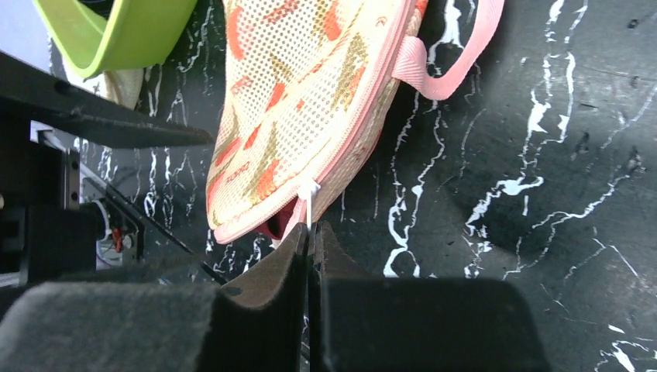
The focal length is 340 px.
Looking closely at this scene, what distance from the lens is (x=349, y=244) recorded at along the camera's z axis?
0.857 feet

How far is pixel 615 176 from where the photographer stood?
6.36 inches

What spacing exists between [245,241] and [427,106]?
0.714ft

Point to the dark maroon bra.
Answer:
(276, 227)

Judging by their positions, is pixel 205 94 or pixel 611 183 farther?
pixel 205 94

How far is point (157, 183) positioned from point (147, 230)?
0.08 meters

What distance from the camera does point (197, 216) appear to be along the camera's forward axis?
1.251 feet

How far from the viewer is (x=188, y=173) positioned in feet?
1.25

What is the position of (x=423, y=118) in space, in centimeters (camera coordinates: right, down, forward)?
(6.0, -4.5, 21.4)

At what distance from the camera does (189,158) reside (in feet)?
1.23

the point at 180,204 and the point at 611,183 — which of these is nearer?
the point at 611,183

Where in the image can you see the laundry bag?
[309, 93]

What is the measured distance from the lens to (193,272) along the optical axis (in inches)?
15.99

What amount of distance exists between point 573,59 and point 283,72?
0.514 feet

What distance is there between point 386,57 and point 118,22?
0.858 ft

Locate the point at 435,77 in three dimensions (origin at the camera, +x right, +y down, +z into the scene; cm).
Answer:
(6.6, -6.9, 20.5)

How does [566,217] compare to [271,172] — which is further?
[566,217]

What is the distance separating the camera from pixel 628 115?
15.6cm

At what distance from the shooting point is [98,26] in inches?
15.19
